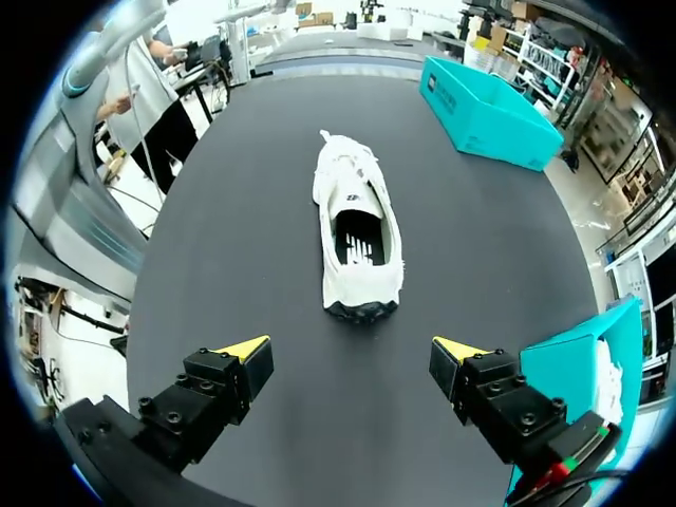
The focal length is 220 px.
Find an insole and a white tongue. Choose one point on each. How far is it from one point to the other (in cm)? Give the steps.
Insole: at (357, 227), depth: about 24.8 cm
White tongue: at (355, 195), depth: about 23.5 cm
Gap in the image plane: about 3.3 cm
Depth gap = 24.8 - 23.5 = 1.3 cm
Distance = sqrt(gap in the image plane^2 + depth gap^2) = sqrt(3.3^2 + 1.3^2) = 3.5 cm
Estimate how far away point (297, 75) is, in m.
0.619
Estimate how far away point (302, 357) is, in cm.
24.5
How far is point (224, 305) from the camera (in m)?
0.267
